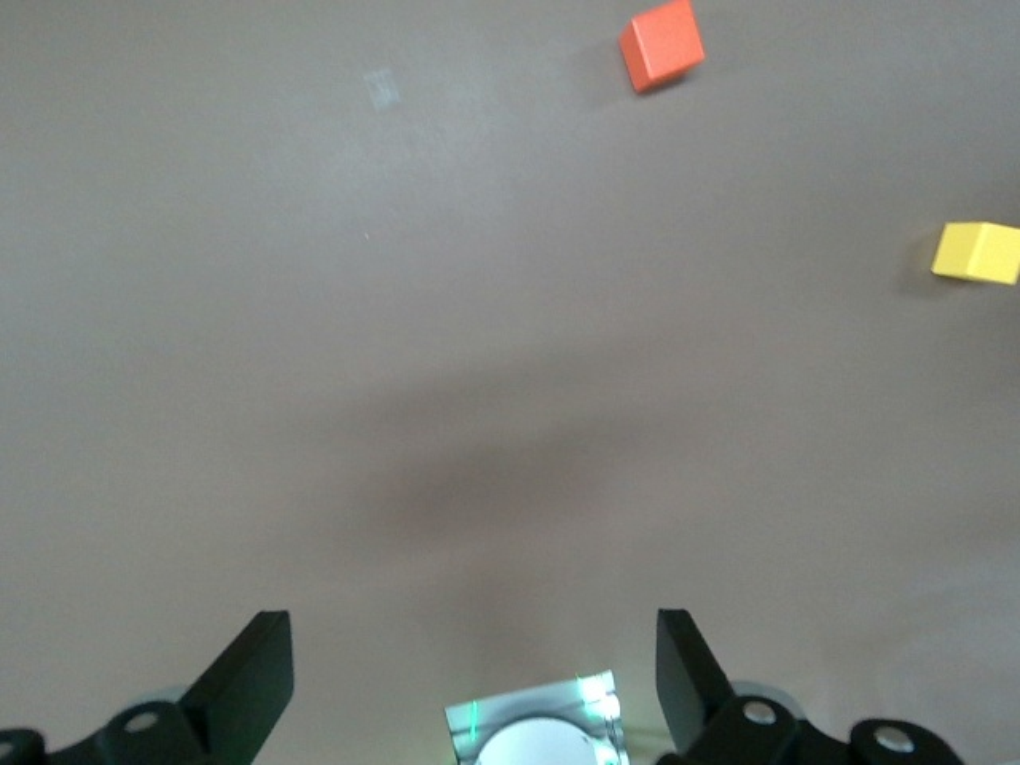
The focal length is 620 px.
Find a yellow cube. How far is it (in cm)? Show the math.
Location: (976, 254)
Endpoints: (974, 281), (980, 223)
Apparent span = √((980 − 974)² + (281 − 223)²) = 58 px
Real span ≈ 5.3 cm
Depth = focal length × real span / apparent span = 620 × 5.3 / 58 = 56.7 cm
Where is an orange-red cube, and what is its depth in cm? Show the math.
Location: (662, 45)
Endpoints: (623, 61), (699, 28)
Apparent span = √((699 − 623)² + (61 − 28)²) = 83 px
Real span ≈ 6.6 cm
Depth = focal length × real span / apparent span = 620 × 6.6 / 83 = 49.3 cm
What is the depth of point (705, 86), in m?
0.557
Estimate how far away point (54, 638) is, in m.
0.641
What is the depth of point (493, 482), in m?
0.635
